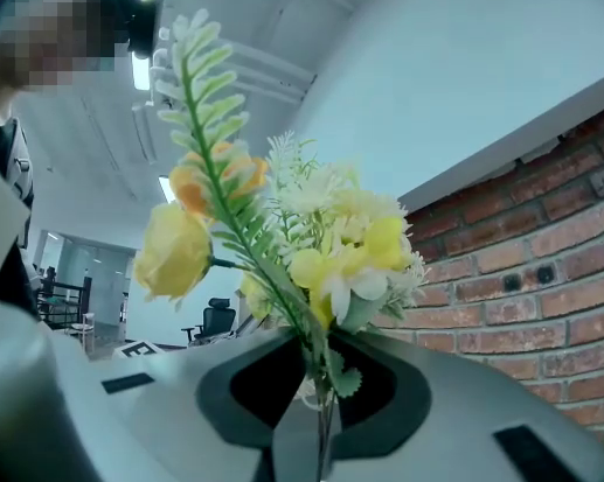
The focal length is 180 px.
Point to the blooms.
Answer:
(294, 238)

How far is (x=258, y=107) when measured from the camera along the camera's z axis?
4.884ft

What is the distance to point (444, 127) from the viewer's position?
0.261 metres

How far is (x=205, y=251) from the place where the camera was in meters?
0.089

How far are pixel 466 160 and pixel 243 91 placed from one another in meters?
1.688

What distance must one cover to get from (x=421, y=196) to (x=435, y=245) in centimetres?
13.9

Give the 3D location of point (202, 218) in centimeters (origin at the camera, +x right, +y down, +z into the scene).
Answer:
(-5.4, -1.2, 9.0)

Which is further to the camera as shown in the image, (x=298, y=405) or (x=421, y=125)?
(x=298, y=405)

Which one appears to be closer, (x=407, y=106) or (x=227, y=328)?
(x=407, y=106)

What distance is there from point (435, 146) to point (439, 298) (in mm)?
354

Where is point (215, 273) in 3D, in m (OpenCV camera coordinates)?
(-2.004, 0.749, 3.870)

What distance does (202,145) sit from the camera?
0.228ft

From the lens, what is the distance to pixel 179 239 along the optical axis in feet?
0.267

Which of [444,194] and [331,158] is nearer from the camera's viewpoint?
[444,194]

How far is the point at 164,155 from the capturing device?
6.470 ft

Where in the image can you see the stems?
(320, 414)

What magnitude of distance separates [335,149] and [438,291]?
24.19 inches

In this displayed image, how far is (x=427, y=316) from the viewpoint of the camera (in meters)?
0.368

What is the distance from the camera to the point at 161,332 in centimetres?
289.5
